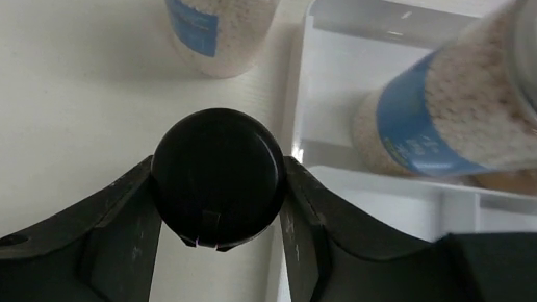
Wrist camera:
### How wide does the hand have to open to take the black-capped bottle at pixel <218, 176>, in cm?
4.1 cm

### I want to know how far the black-capped bottle at pixel <218, 176> is from the desk at pixel <23, 73>. Give it in cm.
18.7 cm

### Please identify which of the desk at pixel <23, 73> and the black-capped bottle at pixel <218, 176> is nearest the camera.
the black-capped bottle

